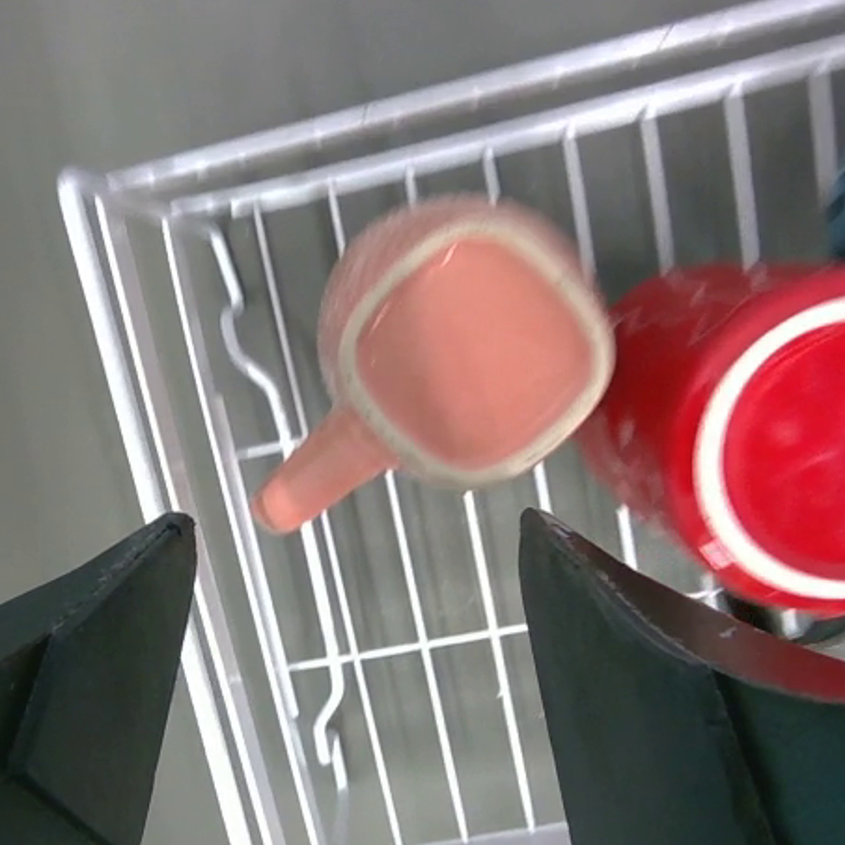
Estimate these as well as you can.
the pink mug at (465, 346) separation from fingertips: 1.7 inches
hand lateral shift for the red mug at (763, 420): 3.6 inches to the right
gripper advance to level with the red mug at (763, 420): 1.1 inches
